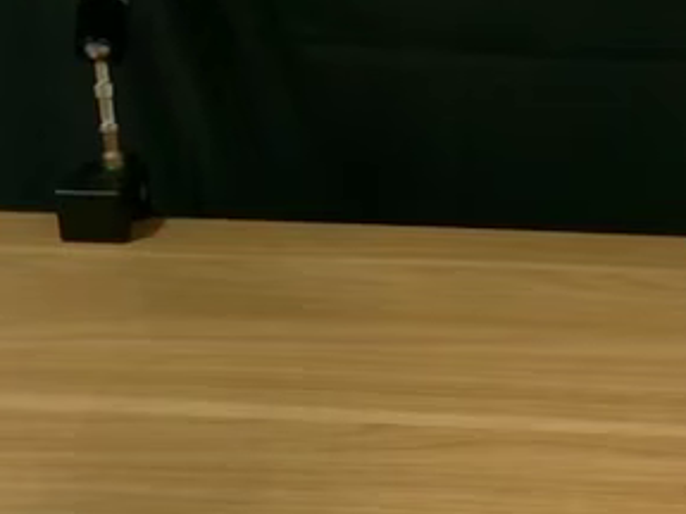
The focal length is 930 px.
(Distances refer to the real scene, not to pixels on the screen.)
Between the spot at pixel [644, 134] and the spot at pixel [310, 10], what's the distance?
253mm.
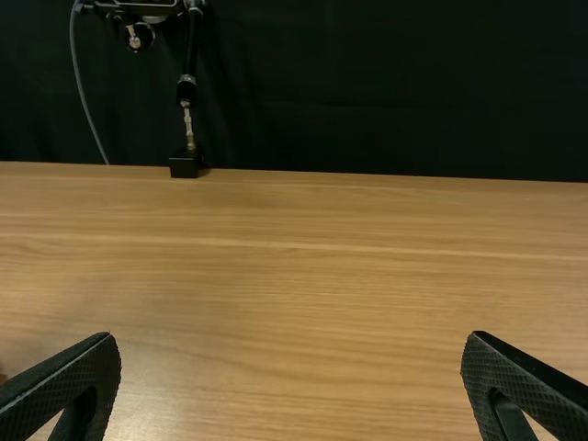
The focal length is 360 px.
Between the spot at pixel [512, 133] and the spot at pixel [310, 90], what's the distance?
371mm.
